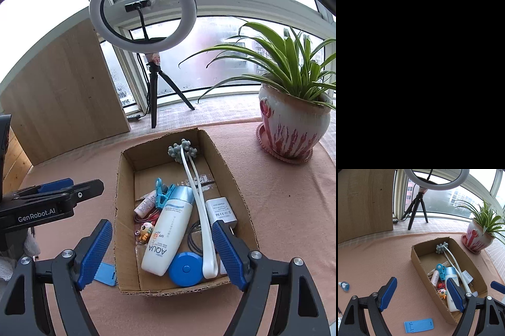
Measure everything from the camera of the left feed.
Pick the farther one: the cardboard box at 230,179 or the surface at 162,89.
the surface at 162,89
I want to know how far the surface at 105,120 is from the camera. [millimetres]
461 mm
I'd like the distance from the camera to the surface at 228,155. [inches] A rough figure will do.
12 in
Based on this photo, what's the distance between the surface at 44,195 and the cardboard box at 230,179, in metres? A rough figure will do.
0.22 m
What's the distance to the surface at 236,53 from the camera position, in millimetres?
418 mm
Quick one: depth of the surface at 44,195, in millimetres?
112 mm
